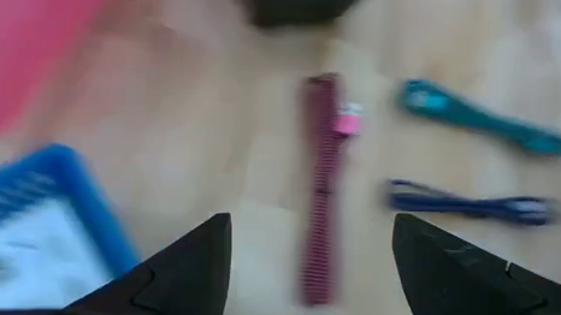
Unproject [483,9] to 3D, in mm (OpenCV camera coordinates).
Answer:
(203, -149, 390)

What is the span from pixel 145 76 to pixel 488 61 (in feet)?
1.003

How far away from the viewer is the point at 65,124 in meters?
0.247

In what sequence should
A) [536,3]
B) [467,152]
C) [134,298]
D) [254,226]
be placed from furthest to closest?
[536,3] > [467,152] > [254,226] > [134,298]

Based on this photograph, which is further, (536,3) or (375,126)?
(536,3)

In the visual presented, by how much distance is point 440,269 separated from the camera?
81 mm

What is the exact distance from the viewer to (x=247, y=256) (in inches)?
9.75

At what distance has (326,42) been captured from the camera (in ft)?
1.063

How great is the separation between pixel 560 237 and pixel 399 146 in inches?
6.08

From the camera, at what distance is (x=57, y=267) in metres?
0.189

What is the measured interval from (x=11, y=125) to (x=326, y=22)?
24.5 centimetres

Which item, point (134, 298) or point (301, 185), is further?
point (301, 185)

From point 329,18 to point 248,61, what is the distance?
0.082 metres

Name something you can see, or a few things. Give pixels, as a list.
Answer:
- maroon cable (320,188)

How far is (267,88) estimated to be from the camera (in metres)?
0.294

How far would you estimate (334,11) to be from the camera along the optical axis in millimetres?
315

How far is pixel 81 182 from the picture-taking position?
0.193m

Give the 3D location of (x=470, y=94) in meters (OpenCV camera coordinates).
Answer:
(0.168, -0.056, 0.345)
